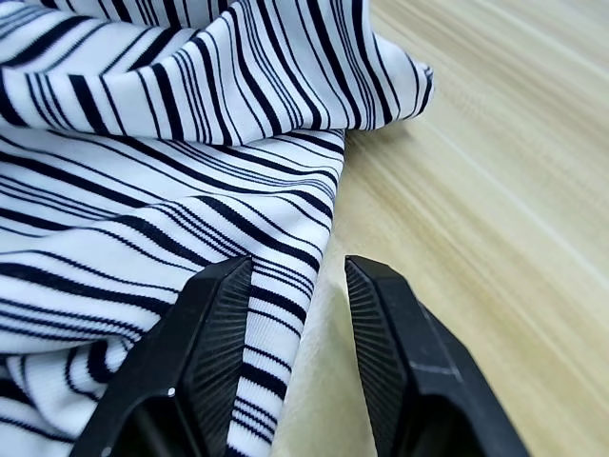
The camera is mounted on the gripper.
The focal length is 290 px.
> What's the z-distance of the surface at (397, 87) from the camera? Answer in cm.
About 13.5 cm from the camera.
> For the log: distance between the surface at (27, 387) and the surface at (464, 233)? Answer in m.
Around 0.151 m.
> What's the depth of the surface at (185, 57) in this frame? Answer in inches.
The camera is 4.5 in from the surface at (185, 57).
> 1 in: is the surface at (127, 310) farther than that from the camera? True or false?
true
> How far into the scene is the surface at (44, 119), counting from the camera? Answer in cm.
The depth is 10.2 cm.
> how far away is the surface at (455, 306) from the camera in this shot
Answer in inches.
Maybe 4.1 in.
